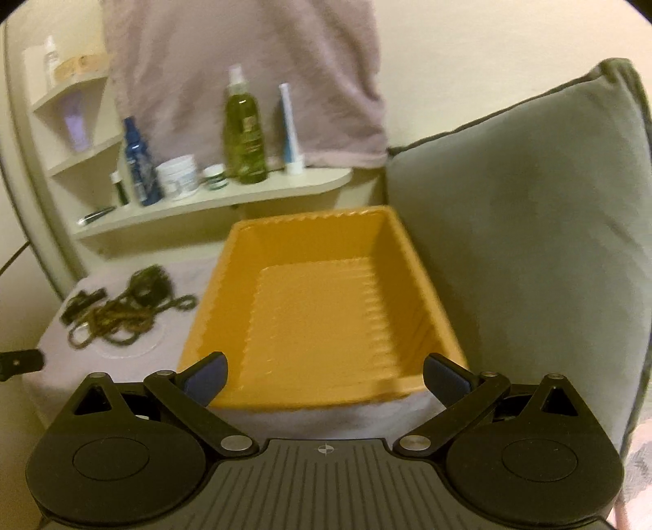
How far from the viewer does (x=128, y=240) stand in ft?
1.675

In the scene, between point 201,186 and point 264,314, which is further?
point 201,186

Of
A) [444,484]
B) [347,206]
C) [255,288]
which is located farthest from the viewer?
[347,206]

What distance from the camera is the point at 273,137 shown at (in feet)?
1.365

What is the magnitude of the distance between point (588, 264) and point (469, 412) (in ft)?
0.610

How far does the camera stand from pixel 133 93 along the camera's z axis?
1.104 feet

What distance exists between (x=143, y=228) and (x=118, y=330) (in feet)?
0.806

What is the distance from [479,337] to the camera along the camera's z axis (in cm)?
26.2

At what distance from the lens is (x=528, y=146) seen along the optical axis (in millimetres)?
192

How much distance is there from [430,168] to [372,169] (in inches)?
6.66

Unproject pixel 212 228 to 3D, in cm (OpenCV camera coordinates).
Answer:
(-20.8, -9.5, 50.8)

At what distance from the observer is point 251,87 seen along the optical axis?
0.363 metres

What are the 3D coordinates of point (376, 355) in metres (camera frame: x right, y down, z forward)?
(0.047, 0.073, 0.293)

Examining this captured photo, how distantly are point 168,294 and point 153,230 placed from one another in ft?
0.683

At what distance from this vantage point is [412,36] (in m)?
0.351

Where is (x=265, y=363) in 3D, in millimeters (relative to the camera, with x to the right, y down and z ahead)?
(-64, 82, 293)

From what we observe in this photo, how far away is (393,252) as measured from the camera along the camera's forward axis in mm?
340

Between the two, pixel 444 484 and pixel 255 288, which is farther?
pixel 255 288

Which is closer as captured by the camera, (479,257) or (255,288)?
(479,257)

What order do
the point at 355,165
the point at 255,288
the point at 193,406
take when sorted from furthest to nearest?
the point at 355,165
the point at 255,288
the point at 193,406

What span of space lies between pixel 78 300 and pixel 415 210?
1.689ft

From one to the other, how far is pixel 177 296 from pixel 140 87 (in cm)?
34.0

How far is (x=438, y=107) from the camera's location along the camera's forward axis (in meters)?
0.432
